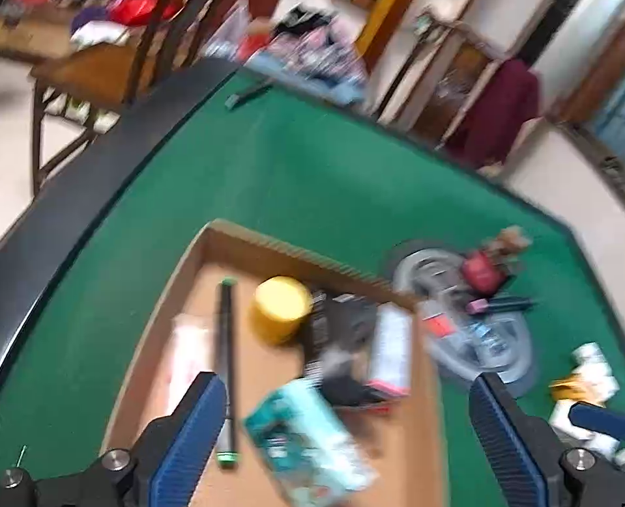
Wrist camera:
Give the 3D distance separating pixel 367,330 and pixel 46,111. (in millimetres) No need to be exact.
1224
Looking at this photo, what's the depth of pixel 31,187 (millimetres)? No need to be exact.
1110
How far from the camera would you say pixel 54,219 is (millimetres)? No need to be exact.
283
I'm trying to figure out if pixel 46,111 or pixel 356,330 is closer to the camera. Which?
pixel 356,330
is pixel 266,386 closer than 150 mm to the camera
no
